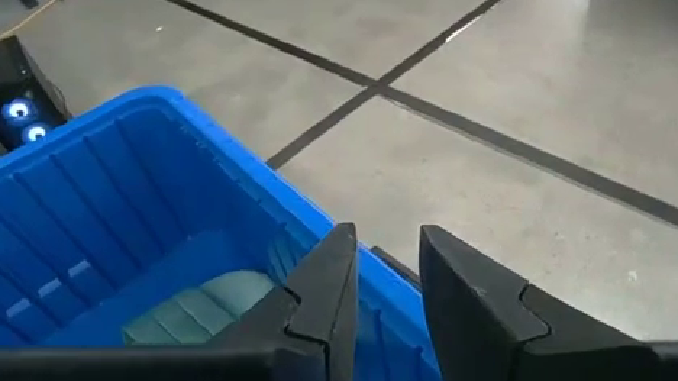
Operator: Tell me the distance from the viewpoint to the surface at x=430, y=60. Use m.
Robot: I'd estimate 2.29 m.
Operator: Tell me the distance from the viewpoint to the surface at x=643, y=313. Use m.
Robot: I'd estimate 1.32 m.
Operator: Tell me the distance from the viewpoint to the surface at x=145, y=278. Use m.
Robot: I'd estimate 0.56 m.
